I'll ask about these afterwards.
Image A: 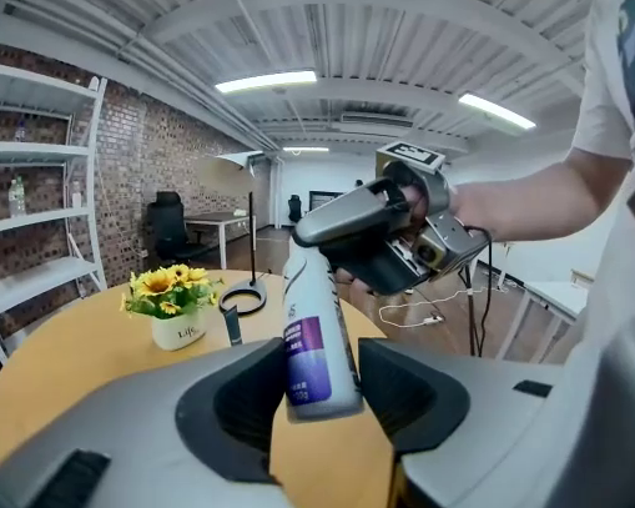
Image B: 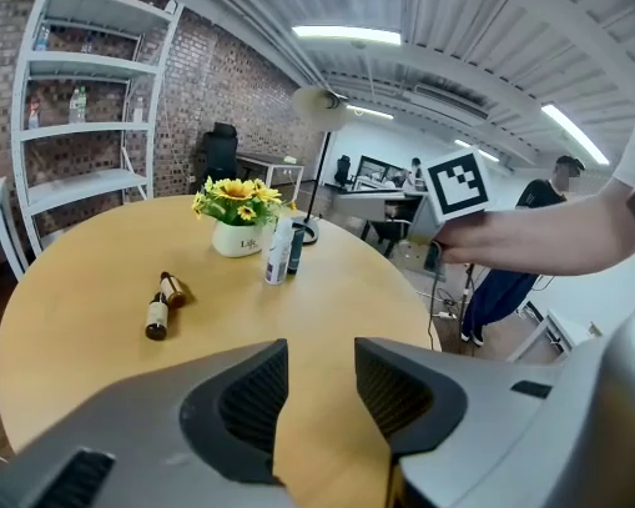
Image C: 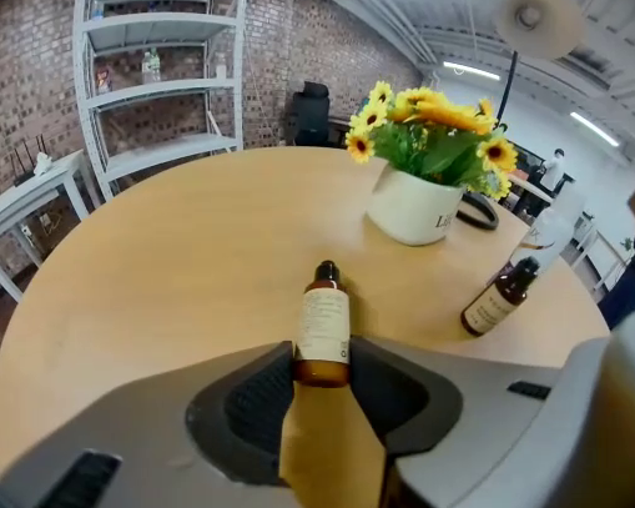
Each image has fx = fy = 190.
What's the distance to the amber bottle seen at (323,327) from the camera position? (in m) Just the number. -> 0.10
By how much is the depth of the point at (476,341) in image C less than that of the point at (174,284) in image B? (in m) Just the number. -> 0.14
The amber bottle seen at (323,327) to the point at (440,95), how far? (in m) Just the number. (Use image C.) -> 0.25
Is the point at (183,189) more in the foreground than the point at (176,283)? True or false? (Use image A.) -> False.
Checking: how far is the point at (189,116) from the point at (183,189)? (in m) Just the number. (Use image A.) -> 1.17
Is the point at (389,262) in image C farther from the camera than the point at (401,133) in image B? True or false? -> False.
